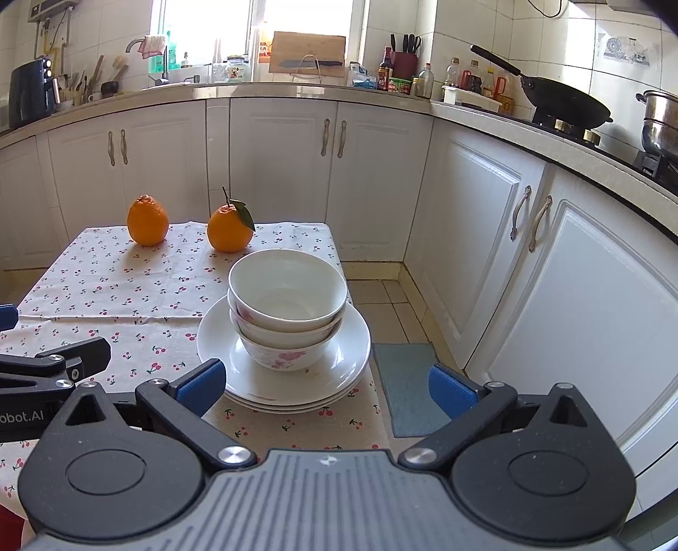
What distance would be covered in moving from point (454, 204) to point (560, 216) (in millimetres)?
467

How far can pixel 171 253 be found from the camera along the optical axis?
0.52m

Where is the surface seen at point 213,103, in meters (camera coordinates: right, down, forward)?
(-0.406, -0.664, 0.921)

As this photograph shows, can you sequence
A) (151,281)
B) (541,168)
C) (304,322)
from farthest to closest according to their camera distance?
1. (541,168)
2. (151,281)
3. (304,322)

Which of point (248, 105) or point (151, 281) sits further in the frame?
point (248, 105)

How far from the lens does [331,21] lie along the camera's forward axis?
1.19m

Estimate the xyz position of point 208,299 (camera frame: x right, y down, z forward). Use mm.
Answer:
(-171, 12, 430)

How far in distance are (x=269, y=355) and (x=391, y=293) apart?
3.870 ft

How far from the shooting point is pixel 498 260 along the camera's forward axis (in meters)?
0.76

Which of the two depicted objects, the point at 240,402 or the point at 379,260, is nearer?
the point at 240,402

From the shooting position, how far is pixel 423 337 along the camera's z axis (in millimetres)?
1206

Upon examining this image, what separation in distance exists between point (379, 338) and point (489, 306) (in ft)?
1.57

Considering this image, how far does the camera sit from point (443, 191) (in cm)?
105.2

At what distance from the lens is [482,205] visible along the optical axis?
2.676 feet

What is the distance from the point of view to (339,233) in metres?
1.32

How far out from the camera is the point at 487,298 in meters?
0.81

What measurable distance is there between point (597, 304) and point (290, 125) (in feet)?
3.52

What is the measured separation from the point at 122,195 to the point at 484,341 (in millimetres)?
1426

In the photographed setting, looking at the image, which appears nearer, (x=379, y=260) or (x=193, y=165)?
(x=193, y=165)

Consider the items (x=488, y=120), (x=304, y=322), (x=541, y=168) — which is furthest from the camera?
(x=488, y=120)

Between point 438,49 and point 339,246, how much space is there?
3.429 feet

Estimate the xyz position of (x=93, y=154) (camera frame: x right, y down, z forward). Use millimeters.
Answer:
(-943, -549, 919)

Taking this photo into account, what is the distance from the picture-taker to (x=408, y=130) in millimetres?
1070
